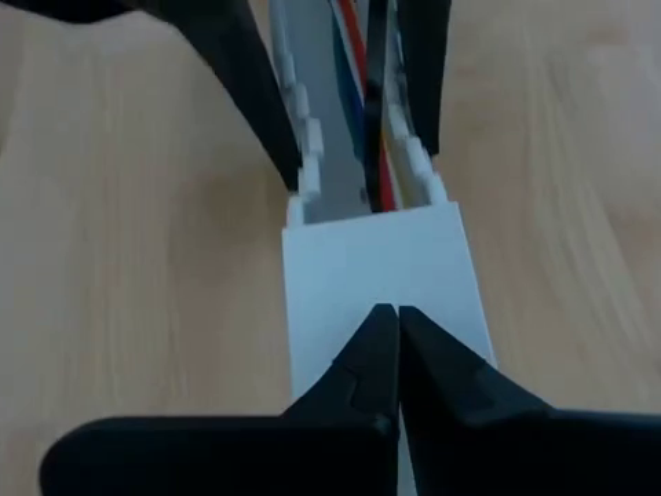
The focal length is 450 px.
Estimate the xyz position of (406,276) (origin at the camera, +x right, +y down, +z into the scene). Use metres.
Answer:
(0.021, 0.008, 0.121)

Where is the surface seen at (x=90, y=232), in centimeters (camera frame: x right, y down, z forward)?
(-10.4, -0.7, 19.7)

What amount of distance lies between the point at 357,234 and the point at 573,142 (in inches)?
4.64

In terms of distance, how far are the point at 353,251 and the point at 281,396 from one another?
2.72 inches

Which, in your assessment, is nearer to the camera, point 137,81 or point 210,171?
point 210,171

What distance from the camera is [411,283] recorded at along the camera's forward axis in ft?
0.40

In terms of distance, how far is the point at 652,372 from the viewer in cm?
14.8

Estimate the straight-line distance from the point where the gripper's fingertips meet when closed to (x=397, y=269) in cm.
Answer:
1.9

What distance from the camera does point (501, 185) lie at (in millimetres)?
181

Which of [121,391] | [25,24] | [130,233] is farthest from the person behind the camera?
[25,24]

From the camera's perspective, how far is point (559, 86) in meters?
0.20

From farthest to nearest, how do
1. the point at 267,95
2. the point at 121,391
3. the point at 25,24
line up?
the point at 25,24 → the point at 121,391 → the point at 267,95

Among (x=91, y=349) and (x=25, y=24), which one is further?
(x=25, y=24)

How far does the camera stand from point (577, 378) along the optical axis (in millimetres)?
151

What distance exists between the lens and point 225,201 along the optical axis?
193 mm

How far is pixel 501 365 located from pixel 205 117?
0.548 ft

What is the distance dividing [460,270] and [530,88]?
120 mm

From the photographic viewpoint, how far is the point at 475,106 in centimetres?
19.6

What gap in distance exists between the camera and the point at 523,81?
198 mm

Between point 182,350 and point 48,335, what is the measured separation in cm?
5.7

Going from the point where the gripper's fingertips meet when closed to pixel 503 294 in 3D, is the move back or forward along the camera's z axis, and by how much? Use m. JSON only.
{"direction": "forward", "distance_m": 0.057}

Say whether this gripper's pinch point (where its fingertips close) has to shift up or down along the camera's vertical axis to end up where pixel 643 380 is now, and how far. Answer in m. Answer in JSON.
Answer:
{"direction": "down", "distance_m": 0.026}

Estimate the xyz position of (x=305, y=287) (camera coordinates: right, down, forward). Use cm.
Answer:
(-0.7, 1.0, 11.9)

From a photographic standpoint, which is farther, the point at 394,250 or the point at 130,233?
the point at 130,233

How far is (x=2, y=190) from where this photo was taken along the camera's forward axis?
0.697 ft

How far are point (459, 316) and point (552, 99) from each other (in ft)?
0.43

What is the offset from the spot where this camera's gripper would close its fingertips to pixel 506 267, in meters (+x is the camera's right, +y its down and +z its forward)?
(0.053, -0.011, 0.060)
